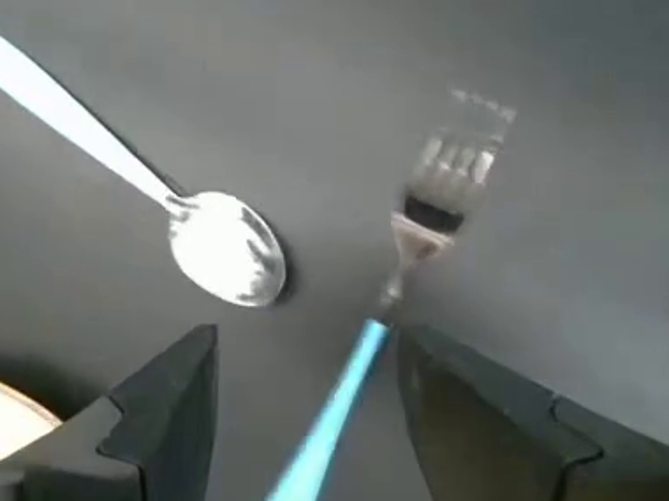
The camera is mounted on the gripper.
point-to-point distance pixel (203, 259)–pixel (610, 106) (mm): 165
nearer to lens (pixel (610, 106) / pixel (154, 421)): pixel (154, 421)
viewer distance to pixel (270, 51) (mm): 242
